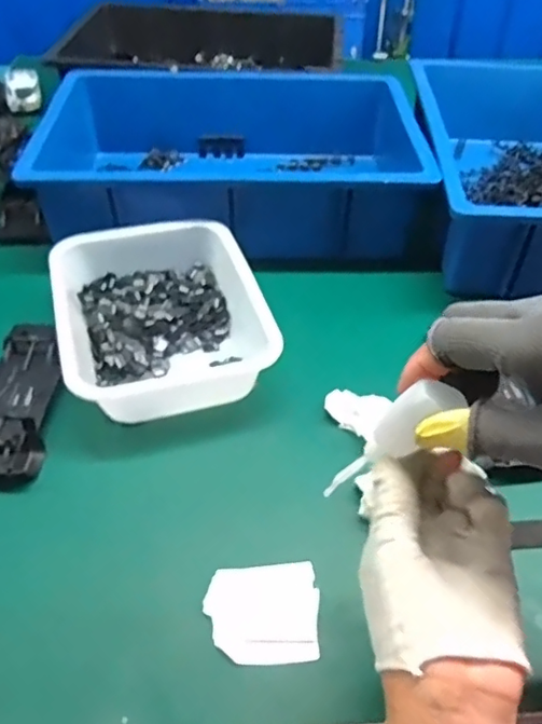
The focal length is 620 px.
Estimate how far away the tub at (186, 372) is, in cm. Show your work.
Endpoints: (55, 331), (280, 331)
Physical span ~ 22.3 cm
Span in the image = 280 - 55 = 225 px
Distance = focal length * physical span / span in the image = 620 * 22.3 / 225 = 61.4 cm
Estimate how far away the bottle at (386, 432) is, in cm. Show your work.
Endpoints: (324, 496), (449, 386)
Physical span ~ 9.6 cm
Span in the image = sqrt((449 - 324)**2 + (496 - 386)**2) = 167 px
Distance = focal length * physical span / span in the image = 620 * 9.6 / 167 = 35.6 cm
